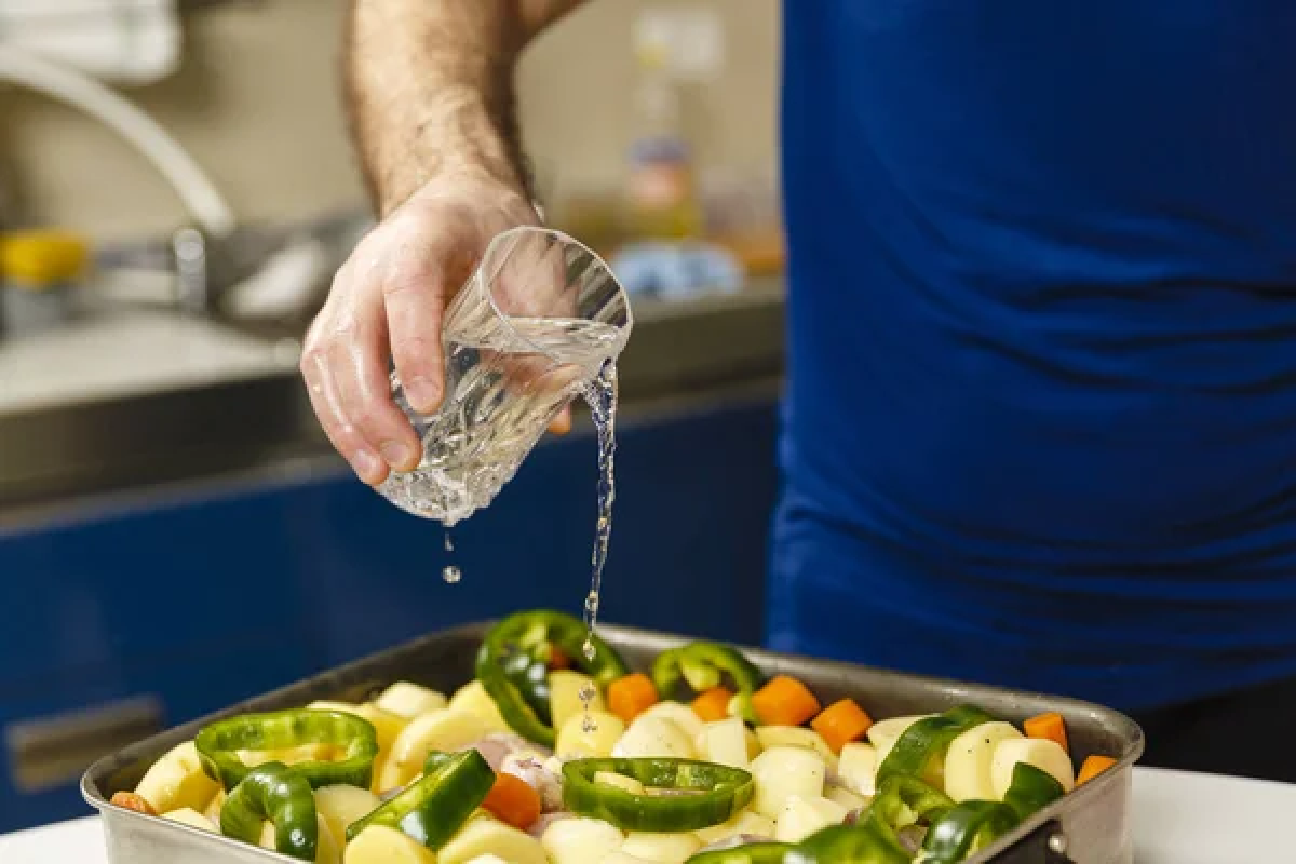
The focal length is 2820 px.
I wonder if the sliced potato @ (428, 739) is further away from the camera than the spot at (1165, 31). no
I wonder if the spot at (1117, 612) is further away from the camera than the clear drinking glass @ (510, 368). yes
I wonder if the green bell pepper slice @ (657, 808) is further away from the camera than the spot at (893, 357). no
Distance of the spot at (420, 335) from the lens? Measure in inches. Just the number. 39.2
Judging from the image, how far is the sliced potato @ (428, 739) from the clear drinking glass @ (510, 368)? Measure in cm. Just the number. 14.5
